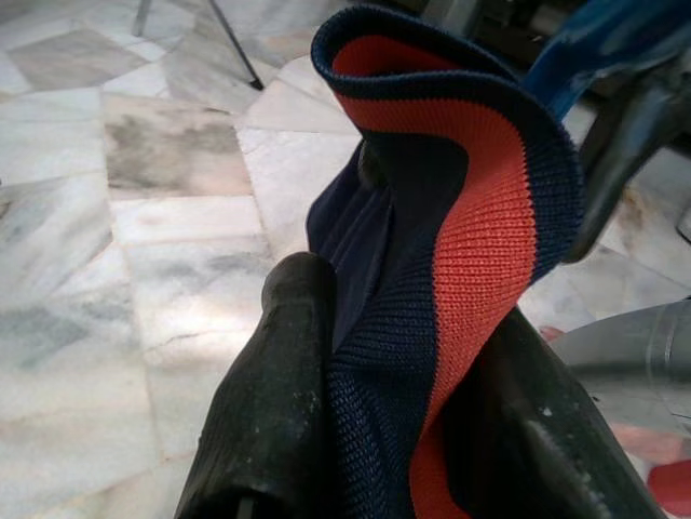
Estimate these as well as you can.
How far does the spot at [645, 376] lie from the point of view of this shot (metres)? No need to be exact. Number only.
0.34

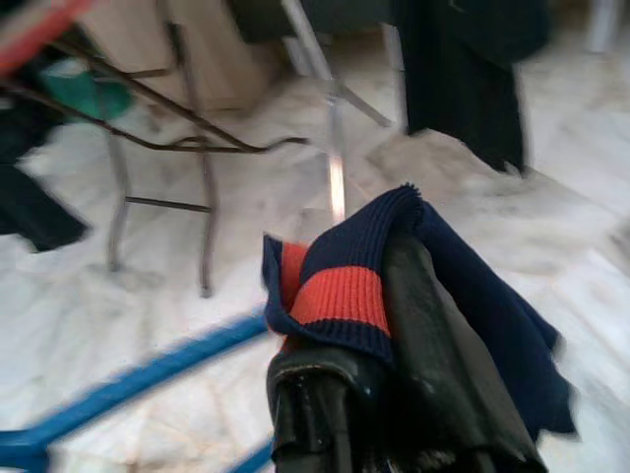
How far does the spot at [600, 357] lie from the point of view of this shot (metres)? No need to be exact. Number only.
0.69

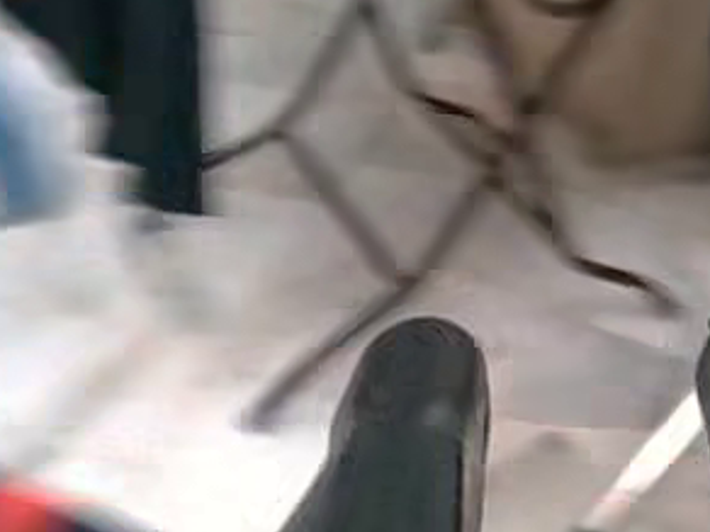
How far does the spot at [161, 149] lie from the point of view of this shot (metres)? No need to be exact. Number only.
0.63

